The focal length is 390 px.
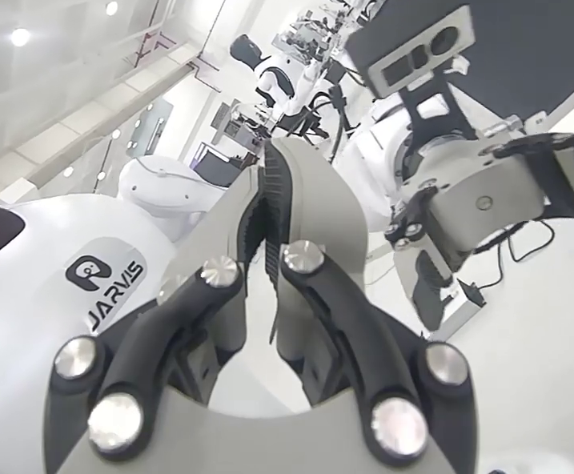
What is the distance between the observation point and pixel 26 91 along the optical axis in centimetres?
441.0

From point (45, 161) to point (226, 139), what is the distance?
247.9cm

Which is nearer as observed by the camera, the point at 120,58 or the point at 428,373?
the point at 428,373

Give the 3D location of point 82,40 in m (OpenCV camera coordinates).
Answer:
(-2.824, -2.735, 4.782)

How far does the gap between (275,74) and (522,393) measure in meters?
2.070

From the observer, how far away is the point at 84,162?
5609mm

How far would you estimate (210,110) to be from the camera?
252.69 inches

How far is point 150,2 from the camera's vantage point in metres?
5.661

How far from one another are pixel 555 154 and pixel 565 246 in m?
1.430

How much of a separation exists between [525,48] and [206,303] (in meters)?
1.725

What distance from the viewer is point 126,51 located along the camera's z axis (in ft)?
18.933

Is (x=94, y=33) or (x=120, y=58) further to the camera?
(x=120, y=58)

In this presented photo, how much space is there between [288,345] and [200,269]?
0.027 m

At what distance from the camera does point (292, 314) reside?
9.2 cm

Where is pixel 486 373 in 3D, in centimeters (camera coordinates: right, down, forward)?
(65.4, 43.3, 139.0)

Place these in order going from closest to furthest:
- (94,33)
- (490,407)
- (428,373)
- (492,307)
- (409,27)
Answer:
(428,373) < (409,27) < (490,407) < (492,307) < (94,33)

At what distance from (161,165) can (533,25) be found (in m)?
1.474

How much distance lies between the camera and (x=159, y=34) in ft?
21.093

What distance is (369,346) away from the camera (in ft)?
0.249

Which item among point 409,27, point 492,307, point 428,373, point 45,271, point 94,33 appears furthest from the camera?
point 94,33

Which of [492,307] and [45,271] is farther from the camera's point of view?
[492,307]

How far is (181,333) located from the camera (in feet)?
0.255

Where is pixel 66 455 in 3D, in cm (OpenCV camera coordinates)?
(-3.5, 3.5, 6.4)
